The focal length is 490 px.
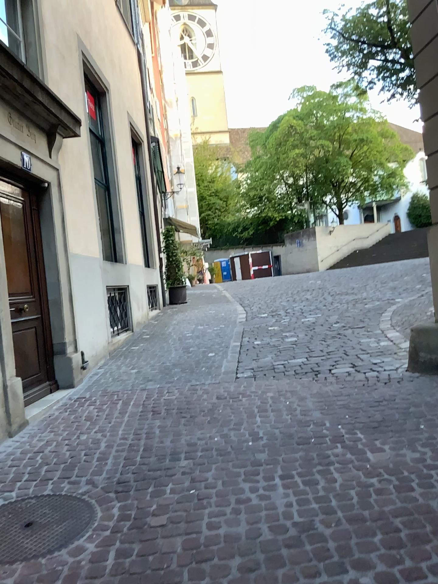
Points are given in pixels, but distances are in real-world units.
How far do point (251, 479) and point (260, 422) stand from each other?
92 centimetres

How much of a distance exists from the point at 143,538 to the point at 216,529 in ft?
1.20

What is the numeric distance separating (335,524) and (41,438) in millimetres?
2502

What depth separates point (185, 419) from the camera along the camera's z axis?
4016 millimetres

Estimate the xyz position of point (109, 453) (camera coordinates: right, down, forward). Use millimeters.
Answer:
(-777, 1206, 3484)

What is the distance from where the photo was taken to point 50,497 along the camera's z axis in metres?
2.91

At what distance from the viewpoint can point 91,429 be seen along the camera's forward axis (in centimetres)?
400

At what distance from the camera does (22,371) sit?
4.72 m

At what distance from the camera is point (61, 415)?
4406mm

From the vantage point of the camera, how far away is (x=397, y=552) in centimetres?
207

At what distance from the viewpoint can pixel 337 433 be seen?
3.39 meters

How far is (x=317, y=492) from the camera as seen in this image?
2.61 m

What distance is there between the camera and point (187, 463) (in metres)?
3.20

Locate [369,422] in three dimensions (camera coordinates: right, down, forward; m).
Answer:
(1.10, 0.99, 3.55)

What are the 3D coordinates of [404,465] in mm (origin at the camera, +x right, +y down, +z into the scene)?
(1066, 1032, 2793)
